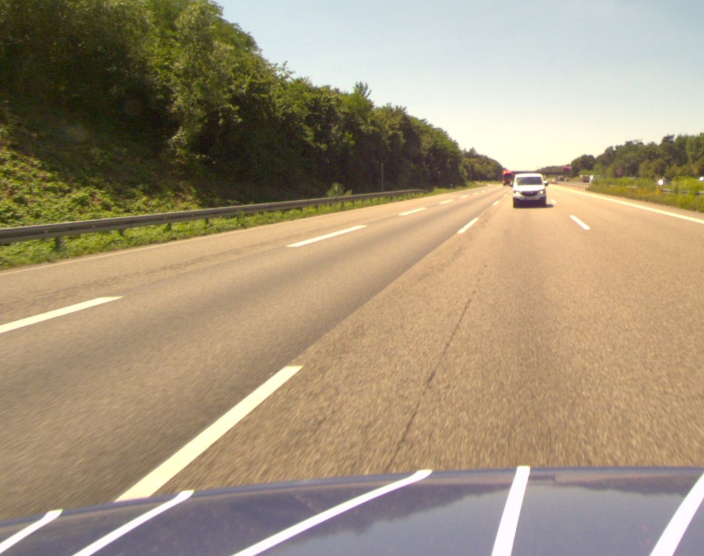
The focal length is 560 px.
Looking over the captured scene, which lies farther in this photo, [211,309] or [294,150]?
[294,150]

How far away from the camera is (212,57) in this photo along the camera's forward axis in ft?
92.4

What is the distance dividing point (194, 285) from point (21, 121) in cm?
1853

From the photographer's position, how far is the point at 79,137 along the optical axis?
26.9 m

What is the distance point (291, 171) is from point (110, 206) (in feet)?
51.5

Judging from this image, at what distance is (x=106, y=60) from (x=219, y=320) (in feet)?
87.5

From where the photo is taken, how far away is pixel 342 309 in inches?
312

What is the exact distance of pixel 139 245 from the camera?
662 inches

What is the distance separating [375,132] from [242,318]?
48.1m

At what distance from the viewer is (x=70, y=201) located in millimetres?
21037

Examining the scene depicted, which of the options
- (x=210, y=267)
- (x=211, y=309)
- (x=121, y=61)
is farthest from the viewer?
(x=121, y=61)

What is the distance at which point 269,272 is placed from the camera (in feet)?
37.1

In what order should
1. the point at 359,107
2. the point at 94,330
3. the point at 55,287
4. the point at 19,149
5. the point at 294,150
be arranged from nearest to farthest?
the point at 94,330, the point at 55,287, the point at 19,149, the point at 294,150, the point at 359,107

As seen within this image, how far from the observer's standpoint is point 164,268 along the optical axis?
43.0 feet

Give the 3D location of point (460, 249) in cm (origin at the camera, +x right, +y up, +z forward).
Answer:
(258, 63, 1320)

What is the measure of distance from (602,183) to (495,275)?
49.6 metres

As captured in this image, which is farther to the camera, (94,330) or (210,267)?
(210,267)

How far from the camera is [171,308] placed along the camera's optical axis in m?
8.82

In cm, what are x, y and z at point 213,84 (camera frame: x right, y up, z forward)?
(-623, 932, 2887)

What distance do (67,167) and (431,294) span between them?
19.2 meters

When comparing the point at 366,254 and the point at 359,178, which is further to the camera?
the point at 359,178

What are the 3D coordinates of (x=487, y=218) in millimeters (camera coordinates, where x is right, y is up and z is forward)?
(5514, 2327, 22381)

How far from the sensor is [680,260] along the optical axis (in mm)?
9463
